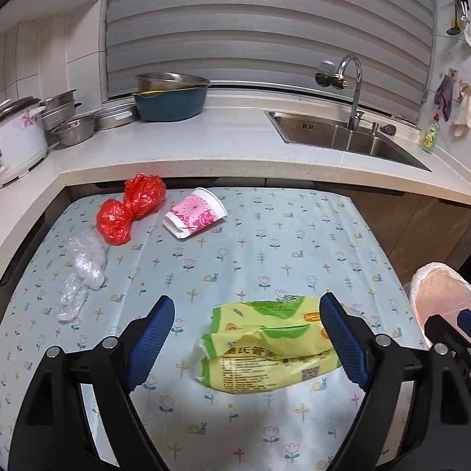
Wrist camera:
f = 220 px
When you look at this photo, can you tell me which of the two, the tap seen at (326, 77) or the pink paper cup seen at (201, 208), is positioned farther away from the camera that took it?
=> I think the tap.
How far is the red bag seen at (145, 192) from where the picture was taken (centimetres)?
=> 36.8 centimetres, roughly.
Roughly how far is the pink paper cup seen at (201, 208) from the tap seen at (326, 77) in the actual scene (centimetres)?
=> About 62.7 centimetres.
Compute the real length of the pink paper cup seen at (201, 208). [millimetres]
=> That's around 95 millimetres.
